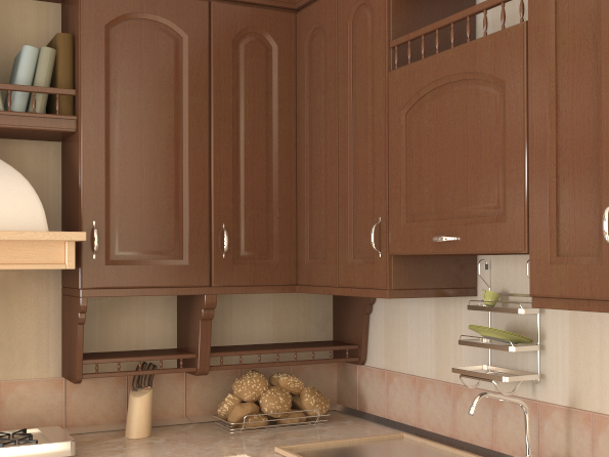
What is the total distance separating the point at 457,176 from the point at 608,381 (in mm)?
615

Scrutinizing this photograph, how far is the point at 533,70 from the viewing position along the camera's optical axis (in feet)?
6.37

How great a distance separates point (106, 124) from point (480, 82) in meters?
1.21

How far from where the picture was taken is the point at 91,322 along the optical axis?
10.0 ft

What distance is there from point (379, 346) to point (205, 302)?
65 cm

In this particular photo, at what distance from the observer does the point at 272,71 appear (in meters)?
3.04

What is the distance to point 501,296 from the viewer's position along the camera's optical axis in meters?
2.52

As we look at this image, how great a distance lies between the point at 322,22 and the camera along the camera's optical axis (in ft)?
9.48

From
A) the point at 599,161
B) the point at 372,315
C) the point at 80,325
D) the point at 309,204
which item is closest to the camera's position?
the point at 599,161

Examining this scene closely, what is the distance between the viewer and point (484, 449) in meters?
2.56

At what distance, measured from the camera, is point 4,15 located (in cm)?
298

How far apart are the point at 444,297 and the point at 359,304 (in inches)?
20.3

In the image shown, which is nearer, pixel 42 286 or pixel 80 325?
pixel 80 325

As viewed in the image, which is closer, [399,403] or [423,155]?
[423,155]

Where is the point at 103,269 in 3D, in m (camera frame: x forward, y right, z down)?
(2.78, -0.60, 0.13)

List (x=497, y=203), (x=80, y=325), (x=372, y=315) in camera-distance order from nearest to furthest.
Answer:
(x=497, y=203) → (x=80, y=325) → (x=372, y=315)

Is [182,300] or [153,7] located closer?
[153,7]

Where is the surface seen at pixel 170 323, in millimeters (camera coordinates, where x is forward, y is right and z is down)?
(3167, -461, 328)

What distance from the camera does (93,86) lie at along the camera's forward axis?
2.79m

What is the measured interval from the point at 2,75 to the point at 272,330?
4.11ft

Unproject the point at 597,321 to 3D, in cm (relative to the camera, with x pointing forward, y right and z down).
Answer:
(217, 72, 23)

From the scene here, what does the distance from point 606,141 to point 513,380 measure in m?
0.80

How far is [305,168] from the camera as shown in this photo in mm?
3000
